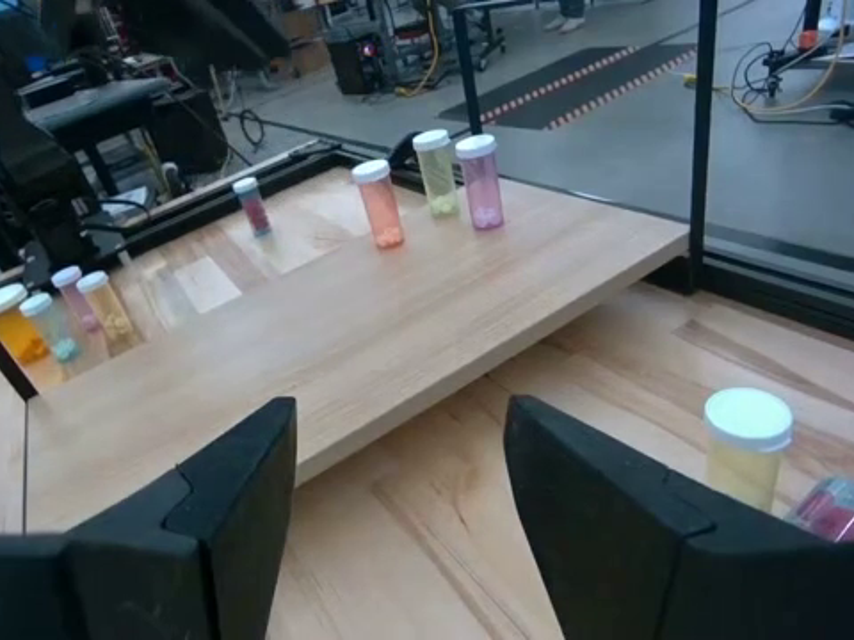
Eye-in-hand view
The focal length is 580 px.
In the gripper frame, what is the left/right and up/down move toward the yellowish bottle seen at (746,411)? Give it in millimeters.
right 129 mm, down 46 mm

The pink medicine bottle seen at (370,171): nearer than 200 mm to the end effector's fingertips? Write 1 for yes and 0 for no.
0

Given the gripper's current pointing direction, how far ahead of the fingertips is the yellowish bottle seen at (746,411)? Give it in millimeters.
84 mm

